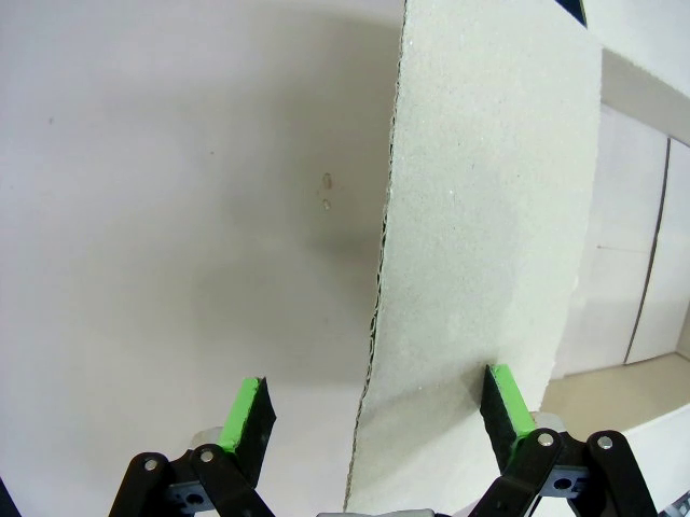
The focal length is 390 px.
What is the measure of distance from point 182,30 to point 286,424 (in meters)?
0.285

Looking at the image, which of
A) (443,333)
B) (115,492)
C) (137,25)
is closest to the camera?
(443,333)

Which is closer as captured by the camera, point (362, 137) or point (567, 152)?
point (567, 152)

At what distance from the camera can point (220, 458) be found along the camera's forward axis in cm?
9.2

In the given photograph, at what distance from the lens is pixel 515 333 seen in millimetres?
147

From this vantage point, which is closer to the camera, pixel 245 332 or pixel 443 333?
pixel 443 333

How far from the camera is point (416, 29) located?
100 millimetres

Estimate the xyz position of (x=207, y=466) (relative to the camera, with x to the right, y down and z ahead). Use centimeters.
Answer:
(-3.8, 4.9, 8.8)

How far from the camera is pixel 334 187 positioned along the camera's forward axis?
0.238m

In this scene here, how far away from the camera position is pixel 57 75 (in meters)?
0.175

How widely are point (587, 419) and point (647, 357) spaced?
18.0cm

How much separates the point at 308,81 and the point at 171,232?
0.411 feet

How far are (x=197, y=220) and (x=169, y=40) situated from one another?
0.117m

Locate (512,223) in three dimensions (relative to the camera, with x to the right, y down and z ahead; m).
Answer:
(0.058, -0.020, 0.131)

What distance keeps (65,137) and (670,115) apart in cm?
44.0

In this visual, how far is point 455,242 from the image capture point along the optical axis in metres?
0.124

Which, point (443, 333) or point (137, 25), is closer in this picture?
point (443, 333)

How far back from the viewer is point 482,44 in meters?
0.108

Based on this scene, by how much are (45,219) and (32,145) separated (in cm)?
5.1

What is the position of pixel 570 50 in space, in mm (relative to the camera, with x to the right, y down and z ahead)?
(88, -92, 121)

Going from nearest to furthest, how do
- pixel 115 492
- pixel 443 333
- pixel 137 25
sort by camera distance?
1. pixel 443 333
2. pixel 137 25
3. pixel 115 492

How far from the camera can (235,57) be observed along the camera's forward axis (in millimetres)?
201

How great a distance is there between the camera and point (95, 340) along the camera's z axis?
0.757 feet
